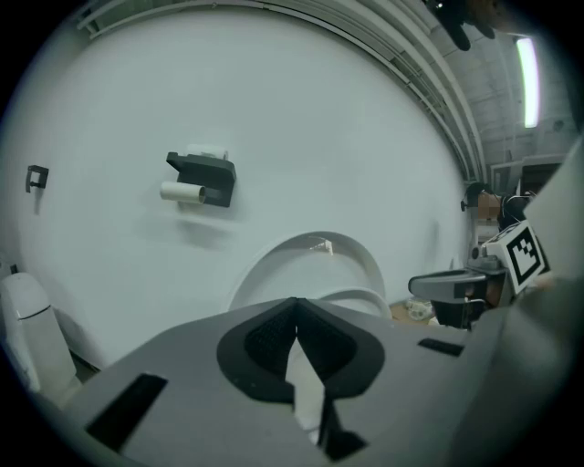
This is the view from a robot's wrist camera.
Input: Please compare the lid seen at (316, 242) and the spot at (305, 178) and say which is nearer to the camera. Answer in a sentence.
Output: Of the lid seen at (316, 242) and the spot at (305, 178), the one in front from the camera's view is the lid seen at (316, 242).
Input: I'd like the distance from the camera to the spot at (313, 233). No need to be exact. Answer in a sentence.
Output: The spot at (313, 233) appears at a camera distance of 22 cm.
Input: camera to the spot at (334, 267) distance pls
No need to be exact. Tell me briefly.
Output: The spot at (334, 267) is at a depth of 26 cm.
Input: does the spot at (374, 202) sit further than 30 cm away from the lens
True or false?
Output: true
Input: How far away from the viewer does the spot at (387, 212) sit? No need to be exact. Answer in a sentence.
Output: The spot at (387, 212) has a depth from the camera of 58 cm.
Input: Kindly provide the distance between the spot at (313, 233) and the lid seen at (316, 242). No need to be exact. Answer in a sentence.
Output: The lid seen at (316, 242) lies at a distance from the spot at (313, 233) of about 3 cm.
